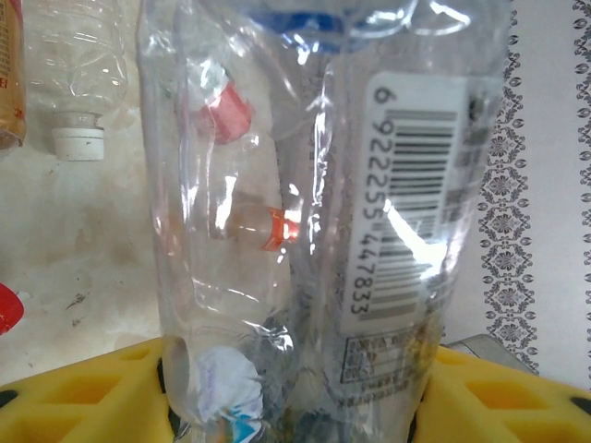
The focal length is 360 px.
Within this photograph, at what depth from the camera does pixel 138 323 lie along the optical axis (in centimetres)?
31.5

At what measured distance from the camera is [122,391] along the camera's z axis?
0.064 m

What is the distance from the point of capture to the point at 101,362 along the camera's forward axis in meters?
0.076

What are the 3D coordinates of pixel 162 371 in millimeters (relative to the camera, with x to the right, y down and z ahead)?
(-27, 31, 76)

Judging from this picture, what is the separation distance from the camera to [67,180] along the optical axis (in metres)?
0.265

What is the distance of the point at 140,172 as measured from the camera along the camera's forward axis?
33.2 centimetres

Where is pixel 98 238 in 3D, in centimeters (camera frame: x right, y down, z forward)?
(-15.1, 1.1, 28.6)

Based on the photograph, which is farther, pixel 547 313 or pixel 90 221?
pixel 547 313

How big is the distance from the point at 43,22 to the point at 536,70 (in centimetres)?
59.6

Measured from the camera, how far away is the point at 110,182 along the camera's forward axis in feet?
0.985

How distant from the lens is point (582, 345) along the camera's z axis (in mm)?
548

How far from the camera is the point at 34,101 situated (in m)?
0.248

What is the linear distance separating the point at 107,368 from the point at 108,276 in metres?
0.244

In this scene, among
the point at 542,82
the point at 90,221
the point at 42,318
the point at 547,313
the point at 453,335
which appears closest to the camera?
the point at 42,318

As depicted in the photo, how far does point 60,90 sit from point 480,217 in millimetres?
571

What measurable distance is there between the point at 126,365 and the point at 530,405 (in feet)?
0.254

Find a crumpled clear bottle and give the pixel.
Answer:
(406,185)
